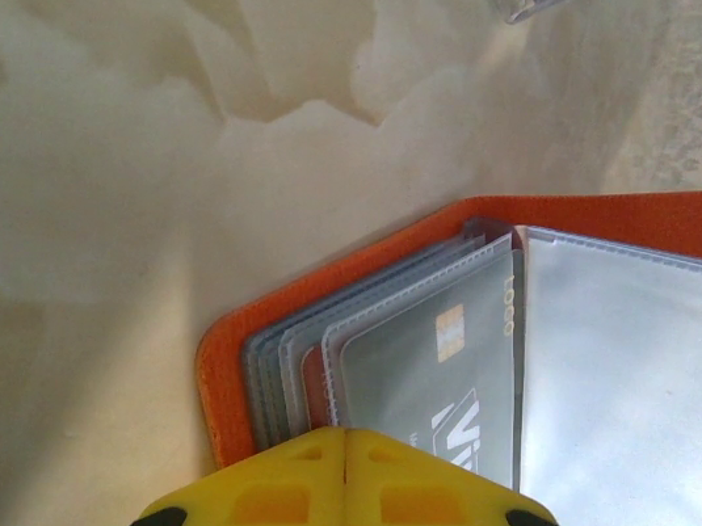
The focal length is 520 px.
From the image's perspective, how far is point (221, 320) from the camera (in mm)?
78

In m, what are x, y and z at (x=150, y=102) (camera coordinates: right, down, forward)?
(-0.025, -0.020, 0.063)

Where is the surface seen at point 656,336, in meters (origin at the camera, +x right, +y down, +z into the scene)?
(0.059, 0.014, 0.101)

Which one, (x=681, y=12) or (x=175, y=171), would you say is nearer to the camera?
(x=175, y=171)

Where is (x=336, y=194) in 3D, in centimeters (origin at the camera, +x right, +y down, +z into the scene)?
(-0.3, -1.2, 9.2)

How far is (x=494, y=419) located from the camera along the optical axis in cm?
12.7

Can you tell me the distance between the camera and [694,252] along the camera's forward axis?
0.299ft

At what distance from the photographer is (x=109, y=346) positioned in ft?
0.214

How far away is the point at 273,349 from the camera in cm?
8.1

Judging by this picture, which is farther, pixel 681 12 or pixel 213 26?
pixel 681 12

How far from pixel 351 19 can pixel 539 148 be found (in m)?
0.090

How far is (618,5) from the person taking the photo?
185 millimetres

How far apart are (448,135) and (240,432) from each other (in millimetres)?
76

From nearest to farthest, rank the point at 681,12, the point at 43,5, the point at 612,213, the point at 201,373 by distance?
the point at 43,5, the point at 201,373, the point at 612,213, the point at 681,12

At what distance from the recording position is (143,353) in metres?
0.069

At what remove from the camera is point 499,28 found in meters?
0.124

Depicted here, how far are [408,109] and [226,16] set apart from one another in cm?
4.5

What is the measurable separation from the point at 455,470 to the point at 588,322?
5.6cm

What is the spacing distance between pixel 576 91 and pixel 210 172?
14.3cm

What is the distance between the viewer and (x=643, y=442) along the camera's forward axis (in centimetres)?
11.1

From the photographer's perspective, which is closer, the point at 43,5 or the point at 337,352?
the point at 43,5

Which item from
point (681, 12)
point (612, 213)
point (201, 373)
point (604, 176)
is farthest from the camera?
point (681, 12)
